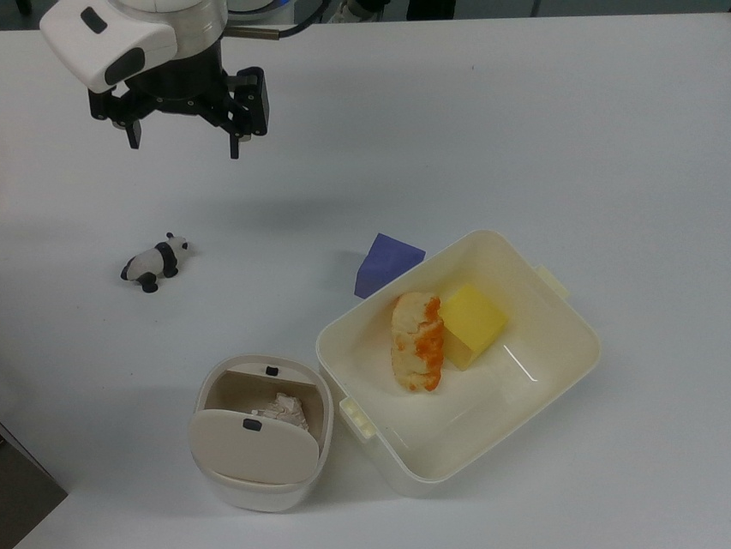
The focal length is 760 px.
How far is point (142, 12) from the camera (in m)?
0.500
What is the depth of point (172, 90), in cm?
58.5
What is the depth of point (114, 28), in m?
0.509
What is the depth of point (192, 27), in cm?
52.1
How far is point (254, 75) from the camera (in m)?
0.626
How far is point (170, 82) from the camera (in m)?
0.577
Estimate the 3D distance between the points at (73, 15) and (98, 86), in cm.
5.0
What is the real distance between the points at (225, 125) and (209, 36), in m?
0.128
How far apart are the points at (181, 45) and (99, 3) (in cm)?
5.9
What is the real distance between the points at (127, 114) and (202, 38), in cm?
15.1
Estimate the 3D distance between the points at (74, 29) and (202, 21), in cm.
8.6
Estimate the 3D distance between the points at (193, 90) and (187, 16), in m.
0.086
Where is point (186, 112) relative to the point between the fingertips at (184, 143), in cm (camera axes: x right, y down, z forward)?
1.1, -1.3, -6.4
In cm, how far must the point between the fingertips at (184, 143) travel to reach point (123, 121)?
6.7
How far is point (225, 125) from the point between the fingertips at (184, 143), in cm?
6.9
